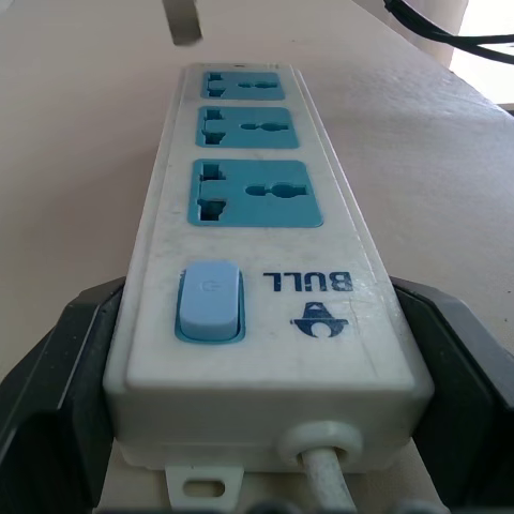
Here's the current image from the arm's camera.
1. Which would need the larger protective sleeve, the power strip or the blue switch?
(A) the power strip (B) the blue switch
(A) the power strip
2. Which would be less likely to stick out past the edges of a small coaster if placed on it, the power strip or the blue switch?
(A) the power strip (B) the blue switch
(B) the blue switch
